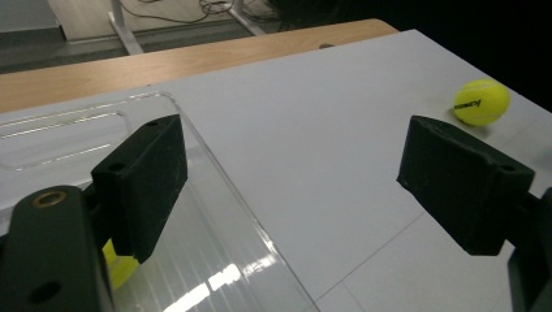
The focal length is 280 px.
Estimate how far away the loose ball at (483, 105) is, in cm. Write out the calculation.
Real span: about 6.4 cm
Opposite edges: (464, 86), (497, 119)
Apparent span = sqrt((497 - 464)^2 + (119 - 86)^2) = 47 px
Depth = focal length * real span / apparent span = 280 * 6.4 / 47 = 38.1 cm
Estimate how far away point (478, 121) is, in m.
0.403
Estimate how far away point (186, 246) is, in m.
0.220
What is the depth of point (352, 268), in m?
0.238
